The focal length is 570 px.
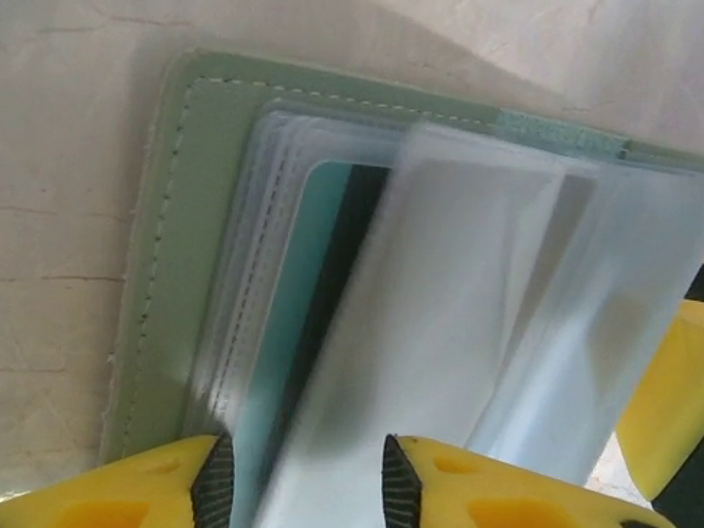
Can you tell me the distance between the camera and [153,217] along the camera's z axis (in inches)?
2.94

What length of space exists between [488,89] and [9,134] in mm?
75

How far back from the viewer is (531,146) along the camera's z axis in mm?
112

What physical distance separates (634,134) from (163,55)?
0.11 meters

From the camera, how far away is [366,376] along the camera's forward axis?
0.11m

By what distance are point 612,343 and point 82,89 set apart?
115 mm

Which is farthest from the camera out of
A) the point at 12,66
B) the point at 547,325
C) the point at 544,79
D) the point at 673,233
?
the point at 673,233

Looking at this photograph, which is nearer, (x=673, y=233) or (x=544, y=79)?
(x=544, y=79)

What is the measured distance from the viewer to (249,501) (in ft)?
0.36

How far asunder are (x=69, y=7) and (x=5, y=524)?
5.8 centimetres

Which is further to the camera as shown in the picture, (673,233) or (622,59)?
(673,233)

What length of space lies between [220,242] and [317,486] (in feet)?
0.20

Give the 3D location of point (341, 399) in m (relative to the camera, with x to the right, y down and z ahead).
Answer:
(-0.002, 0.025, 0.105)

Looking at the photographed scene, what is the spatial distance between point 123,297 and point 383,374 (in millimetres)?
51

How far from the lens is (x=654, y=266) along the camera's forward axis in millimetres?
158

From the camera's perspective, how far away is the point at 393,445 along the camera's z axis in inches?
3.38

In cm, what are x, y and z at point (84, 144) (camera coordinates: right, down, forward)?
(-3.3, -1.5, 6.6)

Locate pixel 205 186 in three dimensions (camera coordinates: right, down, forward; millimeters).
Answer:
(-20, -11, 76)

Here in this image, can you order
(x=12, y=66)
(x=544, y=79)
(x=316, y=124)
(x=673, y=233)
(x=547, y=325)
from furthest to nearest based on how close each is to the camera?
(x=673, y=233), (x=547, y=325), (x=544, y=79), (x=316, y=124), (x=12, y=66)

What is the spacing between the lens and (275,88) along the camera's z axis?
0.08 metres

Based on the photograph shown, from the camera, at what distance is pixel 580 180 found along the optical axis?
0.13 m

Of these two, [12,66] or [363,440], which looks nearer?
[12,66]

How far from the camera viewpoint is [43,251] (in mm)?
69
